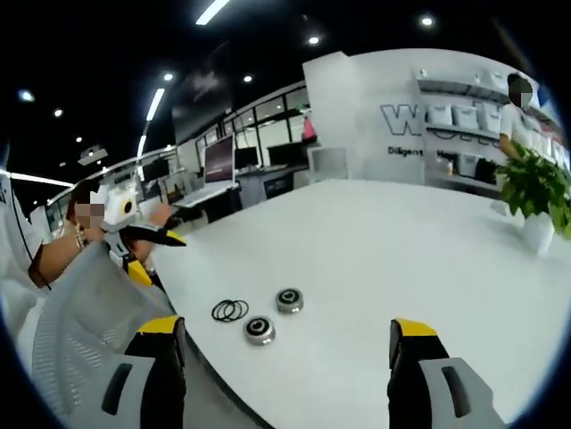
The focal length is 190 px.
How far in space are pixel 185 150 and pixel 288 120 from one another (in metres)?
3.060

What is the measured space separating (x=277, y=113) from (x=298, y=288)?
4010 millimetres

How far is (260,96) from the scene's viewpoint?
10.608 ft

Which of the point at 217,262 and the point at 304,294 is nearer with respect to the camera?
the point at 304,294

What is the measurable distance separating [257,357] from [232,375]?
0.041m

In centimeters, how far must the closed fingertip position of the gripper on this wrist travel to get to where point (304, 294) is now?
17.6

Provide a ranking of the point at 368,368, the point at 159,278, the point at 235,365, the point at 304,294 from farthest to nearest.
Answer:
1. the point at 159,278
2. the point at 304,294
3. the point at 235,365
4. the point at 368,368

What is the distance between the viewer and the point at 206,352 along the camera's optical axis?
0.653 feet

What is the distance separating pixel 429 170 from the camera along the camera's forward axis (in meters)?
1.633

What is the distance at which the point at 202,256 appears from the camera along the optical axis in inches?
18.34

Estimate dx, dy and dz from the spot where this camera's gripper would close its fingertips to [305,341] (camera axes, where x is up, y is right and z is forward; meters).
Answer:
(-0.083, 0.019, 0.084)

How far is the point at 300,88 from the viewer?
115.81 inches

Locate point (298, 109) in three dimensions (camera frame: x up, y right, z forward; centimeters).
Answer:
(232.4, 21.2, 317.2)

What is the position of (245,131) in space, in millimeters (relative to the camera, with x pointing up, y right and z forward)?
(2335, -1014, 4078)

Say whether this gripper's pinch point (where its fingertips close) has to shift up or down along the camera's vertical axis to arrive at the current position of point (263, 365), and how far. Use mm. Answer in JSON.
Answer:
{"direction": "down", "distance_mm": 103}

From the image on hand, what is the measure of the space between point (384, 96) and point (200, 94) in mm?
2289

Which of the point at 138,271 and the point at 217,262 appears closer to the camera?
the point at 138,271

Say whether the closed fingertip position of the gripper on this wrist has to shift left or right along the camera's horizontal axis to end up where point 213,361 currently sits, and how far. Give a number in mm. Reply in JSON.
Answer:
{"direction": "left", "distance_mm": 100}

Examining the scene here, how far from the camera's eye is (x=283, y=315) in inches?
10.18

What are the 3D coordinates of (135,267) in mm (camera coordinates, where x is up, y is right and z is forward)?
(-57, -220, 202)

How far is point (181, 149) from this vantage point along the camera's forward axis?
14.221ft

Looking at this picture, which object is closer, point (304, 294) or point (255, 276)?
point (304, 294)

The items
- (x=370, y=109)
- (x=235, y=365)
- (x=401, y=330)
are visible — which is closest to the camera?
(x=401, y=330)

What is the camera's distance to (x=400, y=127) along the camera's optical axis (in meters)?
1.865

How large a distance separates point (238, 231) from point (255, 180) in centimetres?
180.4

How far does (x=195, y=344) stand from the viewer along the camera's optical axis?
21.5cm

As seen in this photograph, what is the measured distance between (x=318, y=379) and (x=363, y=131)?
2.638 meters
